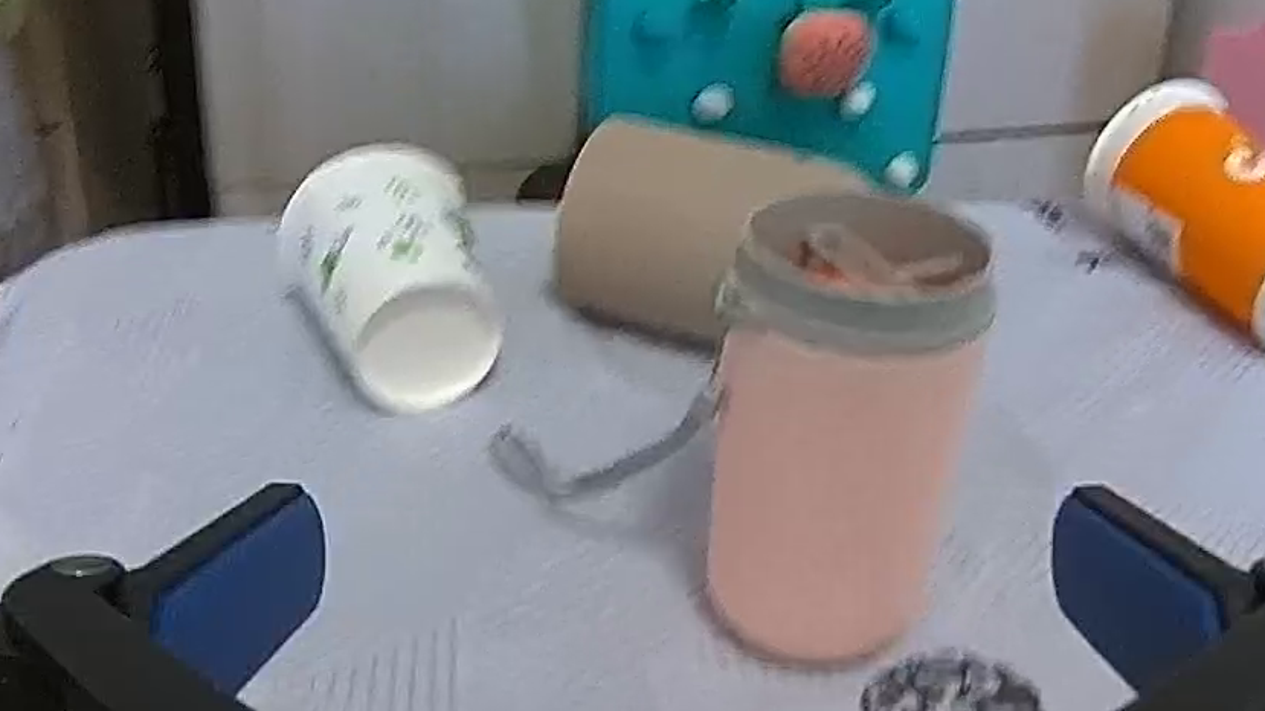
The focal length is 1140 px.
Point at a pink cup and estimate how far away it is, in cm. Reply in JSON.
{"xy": [853, 365], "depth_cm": 24.4}
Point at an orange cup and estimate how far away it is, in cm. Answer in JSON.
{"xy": [1183, 179], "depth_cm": 49.3}
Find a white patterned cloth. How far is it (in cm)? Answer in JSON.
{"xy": [496, 647], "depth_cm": 28.6}
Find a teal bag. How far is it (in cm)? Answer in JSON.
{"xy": [811, 41], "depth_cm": 87.8}
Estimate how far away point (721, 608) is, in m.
0.29
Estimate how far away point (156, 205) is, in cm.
126.4
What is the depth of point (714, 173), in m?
0.42
